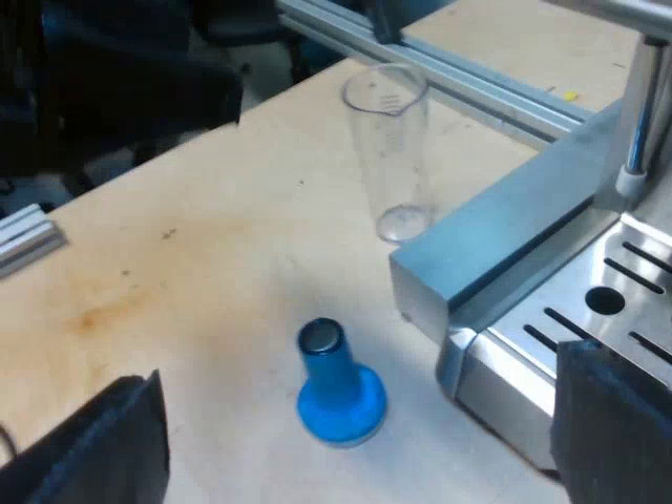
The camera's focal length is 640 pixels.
**What's the camera's distance to the blue tamper seen at (336,383) in meters?**
About 0.330 m

**Which is the far one, the machine seen at (609,305) or pixel (281,98)?**
Pixel (281,98)

**What's the distance from my viewpoint to pixel (174,337) in meters?**
About 0.425 m

